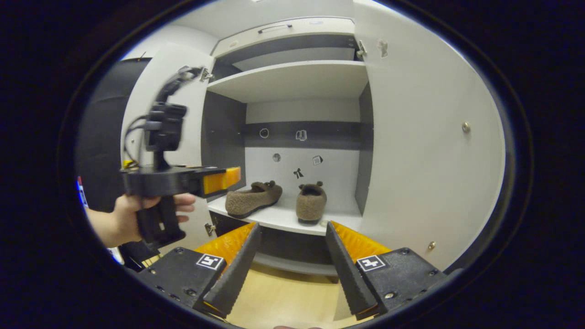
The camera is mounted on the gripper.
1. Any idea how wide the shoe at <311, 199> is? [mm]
Approximately 72mm.
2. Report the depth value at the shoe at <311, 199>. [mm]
Approximately 317mm.
